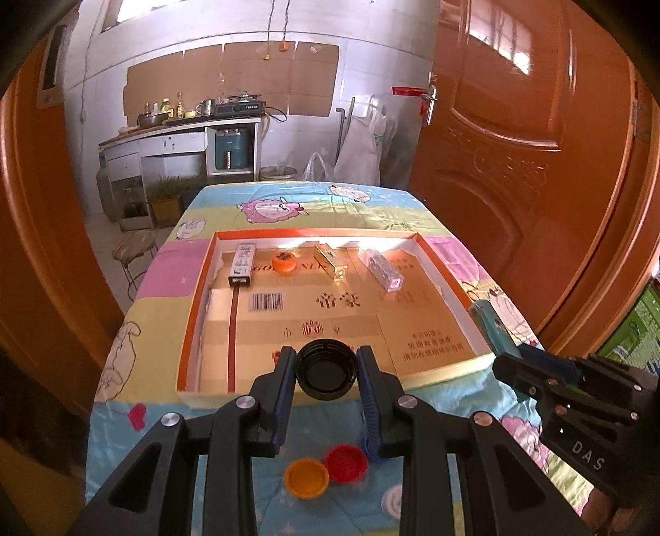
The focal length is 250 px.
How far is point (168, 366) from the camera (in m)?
0.192
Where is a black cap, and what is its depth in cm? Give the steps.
Location: (326, 365)
Edge pixels: (326, 338), (326, 400)
Span in the image = 400 - 338 = 62 px
Physical span ≈ 3.1 cm
Distance = focal length * physical span / span in the image = 250 * 3.1 / 62 = 12.5 cm
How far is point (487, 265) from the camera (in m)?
0.654
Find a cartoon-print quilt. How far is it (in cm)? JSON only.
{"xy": [136, 389], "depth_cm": 16.6}
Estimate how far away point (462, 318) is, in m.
0.274
